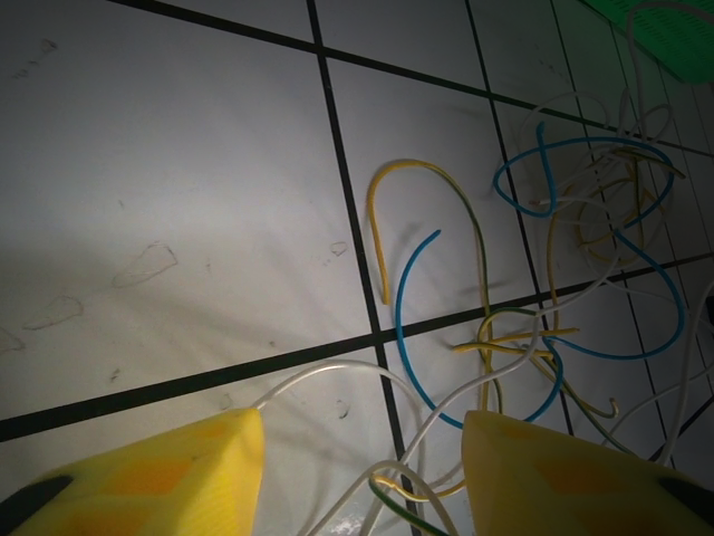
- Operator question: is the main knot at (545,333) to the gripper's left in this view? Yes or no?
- No
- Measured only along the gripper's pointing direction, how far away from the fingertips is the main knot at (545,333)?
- 4 inches
